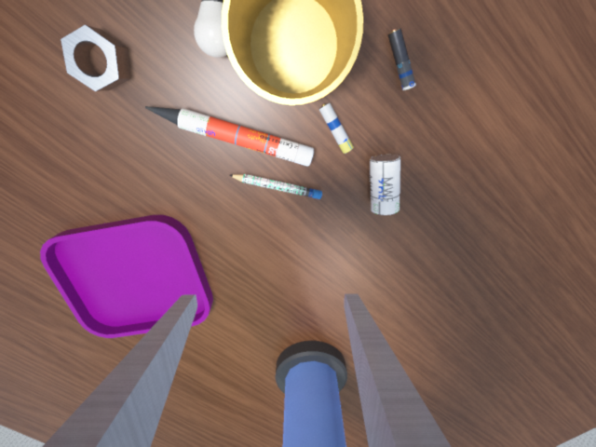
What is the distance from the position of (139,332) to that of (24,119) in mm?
238

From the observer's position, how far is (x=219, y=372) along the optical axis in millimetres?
403

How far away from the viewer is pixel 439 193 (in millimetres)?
300

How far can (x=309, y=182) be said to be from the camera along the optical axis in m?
0.295

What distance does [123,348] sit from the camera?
1.259 ft

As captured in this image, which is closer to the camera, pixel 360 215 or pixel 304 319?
pixel 360 215

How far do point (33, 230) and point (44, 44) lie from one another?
0.587 feet

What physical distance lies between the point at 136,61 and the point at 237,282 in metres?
0.227

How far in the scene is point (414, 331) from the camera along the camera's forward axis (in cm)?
37.5

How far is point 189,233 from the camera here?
316mm

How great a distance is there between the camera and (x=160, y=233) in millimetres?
313

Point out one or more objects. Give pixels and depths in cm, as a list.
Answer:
- battery (336, 128): 26.3 cm
- bulb (210, 28): 21.6 cm
- marker (236, 134): 25.9 cm
- nut (83, 65): 24.1 cm
- pencil (278, 185): 28.8 cm
- mug (292, 45): 24.3 cm

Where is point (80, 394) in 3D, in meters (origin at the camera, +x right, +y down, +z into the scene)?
(-0.296, 0.233, 0.419)

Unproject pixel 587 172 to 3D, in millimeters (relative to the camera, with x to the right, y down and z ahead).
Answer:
(274, -48, 292)

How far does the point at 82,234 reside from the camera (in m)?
0.299

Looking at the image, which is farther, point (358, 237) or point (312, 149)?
point (358, 237)

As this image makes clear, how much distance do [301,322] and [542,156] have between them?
29.8 centimetres
